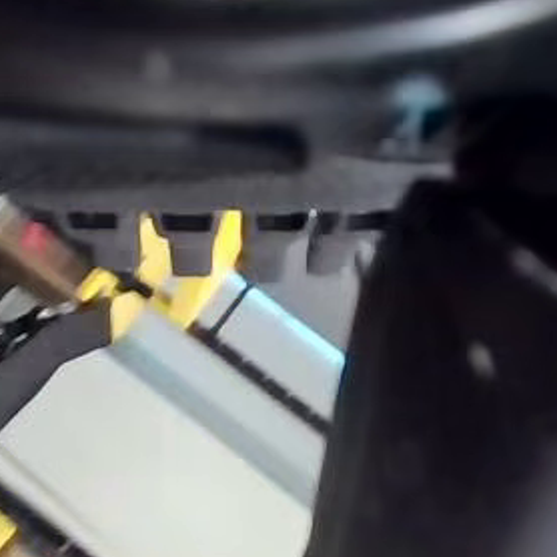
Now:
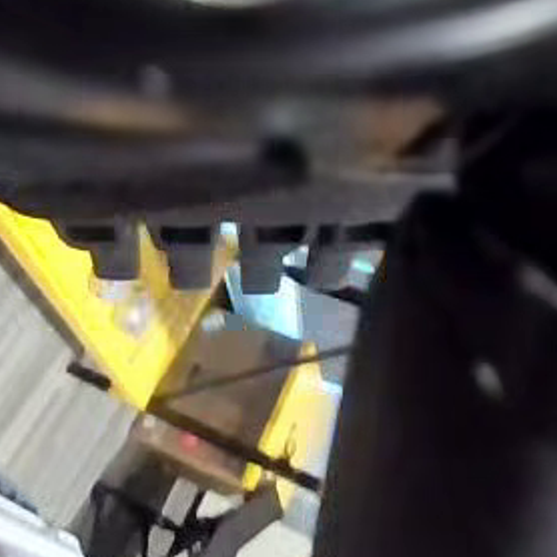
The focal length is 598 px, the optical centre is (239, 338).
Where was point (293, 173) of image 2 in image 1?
on the gripper
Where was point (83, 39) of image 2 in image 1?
moved
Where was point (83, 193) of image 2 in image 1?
on the gripper
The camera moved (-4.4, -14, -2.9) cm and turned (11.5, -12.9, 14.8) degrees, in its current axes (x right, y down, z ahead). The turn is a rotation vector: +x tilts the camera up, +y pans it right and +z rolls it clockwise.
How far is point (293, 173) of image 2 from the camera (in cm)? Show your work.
Match in image 1: it moves with the camera, so can't triangulate
Estimated depth ≈ 6.1 cm
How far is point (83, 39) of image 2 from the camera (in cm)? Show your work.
Match in image 1: it moved, so can't triangulate
Estimated depth ≈ 4.6 cm
